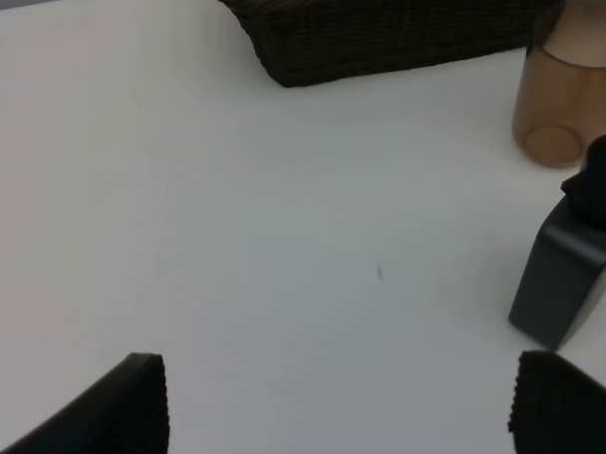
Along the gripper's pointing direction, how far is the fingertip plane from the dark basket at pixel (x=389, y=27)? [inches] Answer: In the gripper's forward direction, the gap from the tips to the dark basket at pixel (x=389, y=27) measures 14.9 inches.
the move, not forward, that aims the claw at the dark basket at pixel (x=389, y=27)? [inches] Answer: The horizontal and vertical correction to target the dark basket at pixel (x=389, y=27) is 1.9 inches to the right and 1.3 inches up.
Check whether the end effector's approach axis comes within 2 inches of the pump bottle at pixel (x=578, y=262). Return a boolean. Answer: False
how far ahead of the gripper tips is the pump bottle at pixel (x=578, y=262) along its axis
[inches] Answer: The pump bottle at pixel (x=578, y=262) lies ahead of the gripper tips, along the gripper axis, by 5.8 inches.
